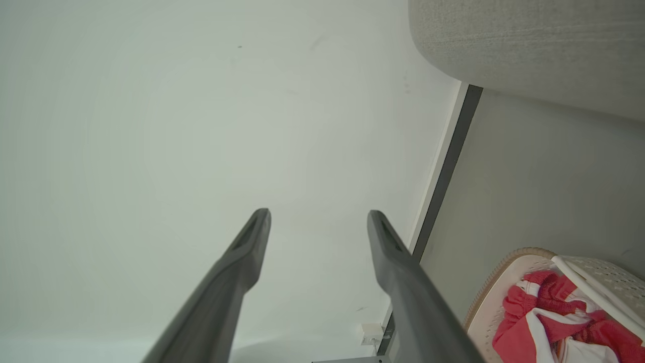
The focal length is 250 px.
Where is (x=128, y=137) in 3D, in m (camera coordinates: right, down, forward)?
(-0.466, -0.157, 0.585)

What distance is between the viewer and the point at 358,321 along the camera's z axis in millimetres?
1044

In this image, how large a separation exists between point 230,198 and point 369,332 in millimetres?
799

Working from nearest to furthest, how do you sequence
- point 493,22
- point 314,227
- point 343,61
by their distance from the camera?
point 493,22 → point 343,61 → point 314,227

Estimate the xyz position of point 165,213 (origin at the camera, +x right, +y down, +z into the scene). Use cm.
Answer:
(-44.5, 3.2, 69.8)

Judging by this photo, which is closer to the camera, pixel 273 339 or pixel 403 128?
pixel 403 128

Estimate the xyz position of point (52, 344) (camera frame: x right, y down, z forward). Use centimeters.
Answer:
(-104.8, 55.5, 89.2)

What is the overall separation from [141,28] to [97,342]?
44.66 inches

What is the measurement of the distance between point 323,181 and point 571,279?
53.2 cm

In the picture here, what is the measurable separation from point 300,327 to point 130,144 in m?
0.887

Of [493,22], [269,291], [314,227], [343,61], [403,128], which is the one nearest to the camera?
[493,22]

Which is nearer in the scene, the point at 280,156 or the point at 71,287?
the point at 280,156

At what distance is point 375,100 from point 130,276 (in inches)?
36.50

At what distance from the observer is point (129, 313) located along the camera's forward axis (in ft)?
2.886

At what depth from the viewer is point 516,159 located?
1.708ft

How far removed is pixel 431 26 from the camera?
0.272 meters

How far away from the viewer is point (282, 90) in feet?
1.860

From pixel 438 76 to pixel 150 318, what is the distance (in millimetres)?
1229

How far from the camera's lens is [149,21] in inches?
18.69

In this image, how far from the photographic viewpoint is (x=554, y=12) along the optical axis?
0.460ft

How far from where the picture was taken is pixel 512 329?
38.6cm

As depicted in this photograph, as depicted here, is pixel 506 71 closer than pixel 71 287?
Yes

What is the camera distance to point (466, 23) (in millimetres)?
217
